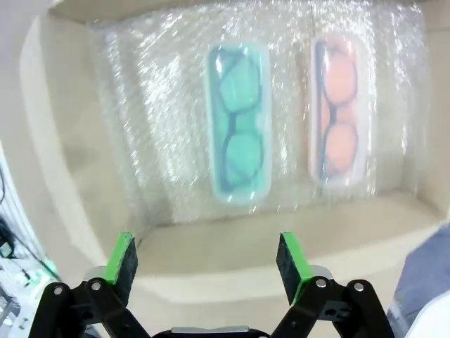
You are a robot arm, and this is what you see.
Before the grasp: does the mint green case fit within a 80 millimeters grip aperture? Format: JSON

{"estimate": true}

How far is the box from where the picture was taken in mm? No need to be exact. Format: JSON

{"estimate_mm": 221}

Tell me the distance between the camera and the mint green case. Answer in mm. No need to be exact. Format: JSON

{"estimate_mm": 231}

